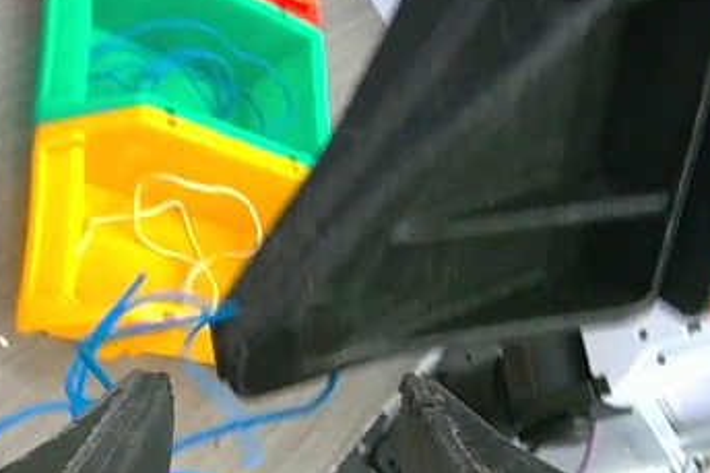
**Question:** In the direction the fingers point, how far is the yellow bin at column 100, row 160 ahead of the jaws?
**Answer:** Roughly 27 centimeters.

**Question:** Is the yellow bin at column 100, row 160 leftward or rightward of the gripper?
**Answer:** left

